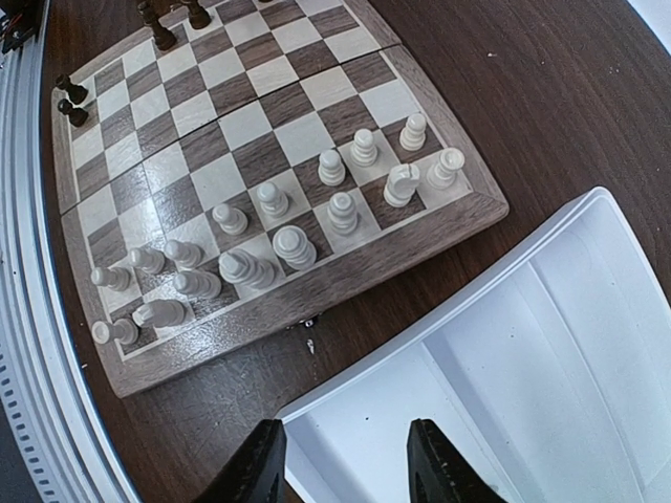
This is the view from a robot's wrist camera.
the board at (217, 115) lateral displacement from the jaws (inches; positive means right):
-3.4
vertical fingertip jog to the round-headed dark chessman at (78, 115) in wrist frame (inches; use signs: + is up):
+3.8
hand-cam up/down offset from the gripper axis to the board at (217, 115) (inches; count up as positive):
+3.2
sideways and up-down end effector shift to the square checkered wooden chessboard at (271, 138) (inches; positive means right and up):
[-1.8, +2.5]
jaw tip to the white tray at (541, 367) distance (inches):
7.1
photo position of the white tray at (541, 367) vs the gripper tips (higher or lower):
higher
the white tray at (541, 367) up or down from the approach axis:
down
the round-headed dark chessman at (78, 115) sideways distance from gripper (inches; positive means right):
-8.4
